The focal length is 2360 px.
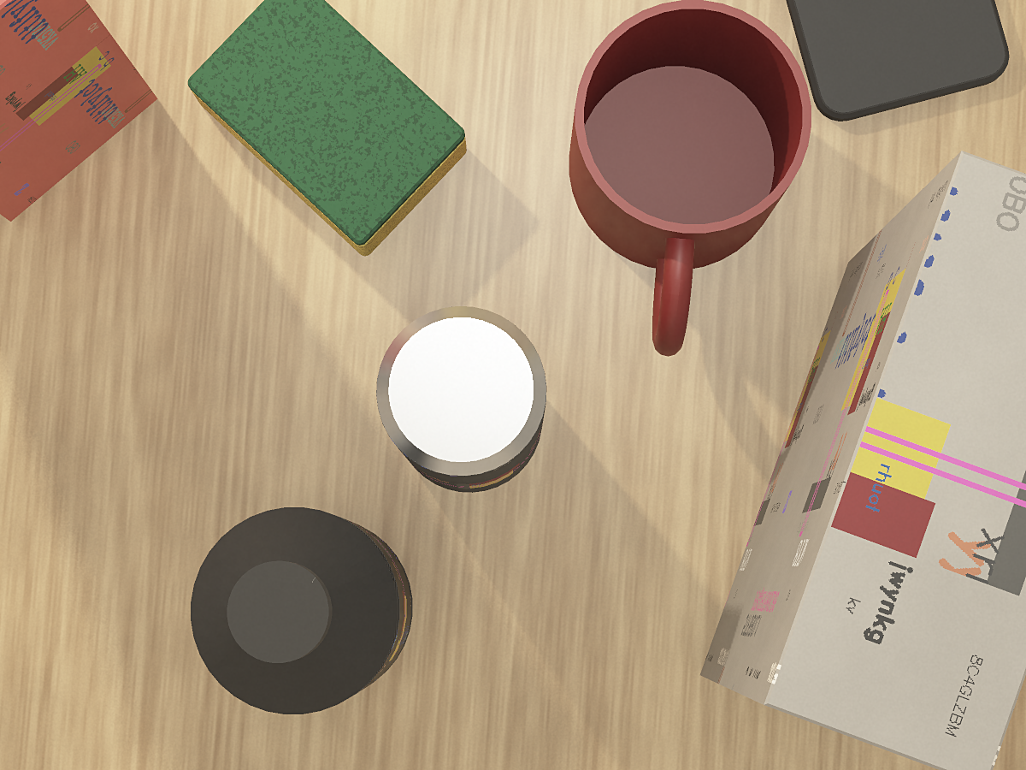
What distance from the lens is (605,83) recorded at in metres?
0.848

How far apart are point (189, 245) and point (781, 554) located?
26.7cm

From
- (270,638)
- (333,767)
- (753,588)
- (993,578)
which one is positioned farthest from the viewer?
(333,767)

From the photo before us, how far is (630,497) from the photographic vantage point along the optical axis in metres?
0.862

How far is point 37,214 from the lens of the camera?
0.872 metres

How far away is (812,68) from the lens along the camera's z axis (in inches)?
34.17

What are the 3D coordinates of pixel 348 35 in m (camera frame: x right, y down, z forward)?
(-0.059, -0.125, 0.843)

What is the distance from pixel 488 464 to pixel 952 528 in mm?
158

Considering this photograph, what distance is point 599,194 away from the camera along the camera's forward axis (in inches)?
31.18

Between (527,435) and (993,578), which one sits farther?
(527,435)

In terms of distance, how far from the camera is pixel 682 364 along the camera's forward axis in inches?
34.12

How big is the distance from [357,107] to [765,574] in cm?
22.6

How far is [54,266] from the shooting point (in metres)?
0.870

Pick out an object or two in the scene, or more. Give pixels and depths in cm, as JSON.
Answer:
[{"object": "can", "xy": [462, 398], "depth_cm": 73.1}, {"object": "mug", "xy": [686, 143], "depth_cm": 87.0}]

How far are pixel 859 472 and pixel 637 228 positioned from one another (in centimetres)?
18.3

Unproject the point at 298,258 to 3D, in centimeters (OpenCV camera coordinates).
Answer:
(-7.9, -4.6, 87.0)

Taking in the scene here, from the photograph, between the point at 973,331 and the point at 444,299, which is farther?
the point at 444,299

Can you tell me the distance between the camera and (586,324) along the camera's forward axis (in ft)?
2.847
